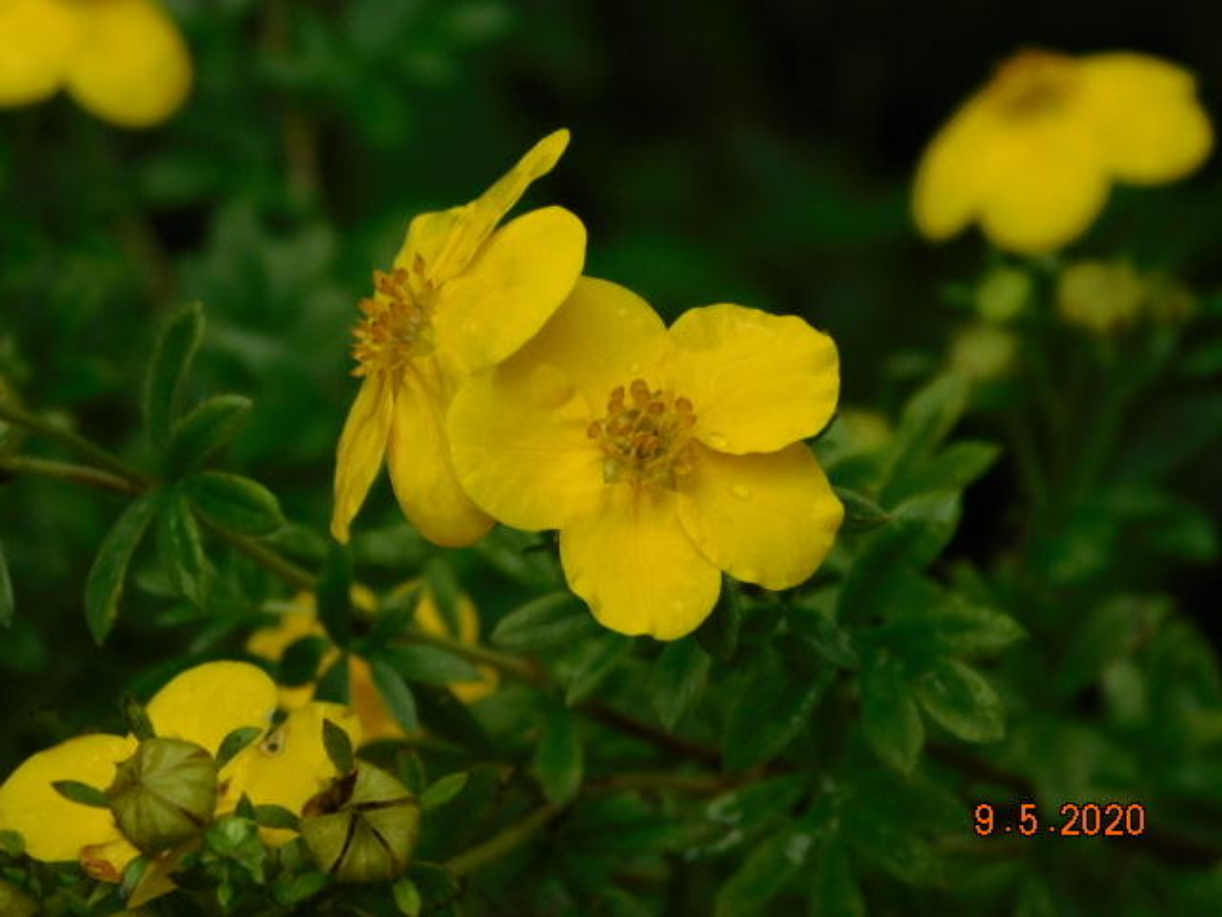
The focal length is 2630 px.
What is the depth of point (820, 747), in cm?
21.4
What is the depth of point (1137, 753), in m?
0.250
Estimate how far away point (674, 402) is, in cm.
18.5
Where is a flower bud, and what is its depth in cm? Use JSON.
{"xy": [163, 793], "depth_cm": 16.9}
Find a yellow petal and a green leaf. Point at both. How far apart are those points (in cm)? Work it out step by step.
Yellow petal: at (526, 446), depth ~ 18.2 cm
Green leaf: at (115, 566), depth ~ 19.5 cm
Gap in the image plane ~ 3.2 cm
Depth gap = 19.5 - 18.2 = 1.3 cm
Distance = sqrt(gap in the image plane**2 + depth gap**2) = sqrt(3.2**2 + 1.3**2) = 3.5 cm
